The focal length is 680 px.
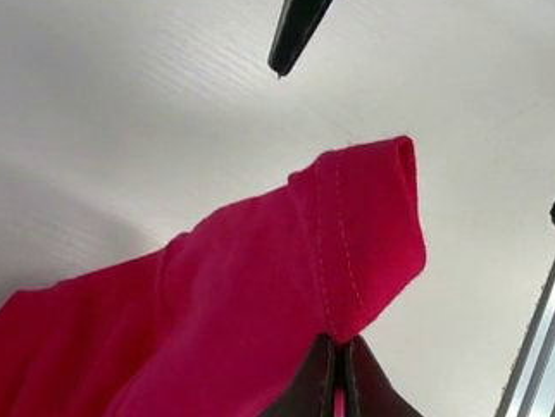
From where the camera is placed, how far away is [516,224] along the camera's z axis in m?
0.480

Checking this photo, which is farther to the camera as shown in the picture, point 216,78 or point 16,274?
point 216,78

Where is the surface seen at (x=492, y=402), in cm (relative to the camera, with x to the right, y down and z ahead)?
(15.4, 13.9, 46.5)

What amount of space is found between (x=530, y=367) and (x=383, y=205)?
39.7 cm

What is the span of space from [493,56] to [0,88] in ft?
1.053

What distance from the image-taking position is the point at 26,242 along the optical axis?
377mm

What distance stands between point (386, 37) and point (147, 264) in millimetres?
221

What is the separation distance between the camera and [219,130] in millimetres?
415

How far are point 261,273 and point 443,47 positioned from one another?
0.347 meters

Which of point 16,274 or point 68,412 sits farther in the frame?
point 16,274

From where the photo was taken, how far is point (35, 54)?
386mm

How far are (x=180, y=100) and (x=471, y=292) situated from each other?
234mm

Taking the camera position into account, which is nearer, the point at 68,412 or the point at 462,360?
the point at 68,412

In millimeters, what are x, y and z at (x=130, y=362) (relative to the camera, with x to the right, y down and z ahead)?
(-71, 75, 331)

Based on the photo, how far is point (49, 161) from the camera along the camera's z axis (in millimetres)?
384

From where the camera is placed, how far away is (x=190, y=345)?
200 mm

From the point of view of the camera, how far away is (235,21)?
0.423 metres

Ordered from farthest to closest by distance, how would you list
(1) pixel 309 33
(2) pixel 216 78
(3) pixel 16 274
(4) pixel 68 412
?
1. (2) pixel 216 78
2. (3) pixel 16 274
3. (4) pixel 68 412
4. (1) pixel 309 33

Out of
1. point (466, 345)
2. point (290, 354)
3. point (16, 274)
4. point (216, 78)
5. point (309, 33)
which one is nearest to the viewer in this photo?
point (309, 33)

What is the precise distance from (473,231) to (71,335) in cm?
27.4

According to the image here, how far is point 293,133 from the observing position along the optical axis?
16.93 inches

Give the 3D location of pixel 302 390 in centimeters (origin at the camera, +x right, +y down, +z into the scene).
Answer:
(0.4, 2.9, 10.8)

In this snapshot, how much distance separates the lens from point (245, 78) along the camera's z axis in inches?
16.62
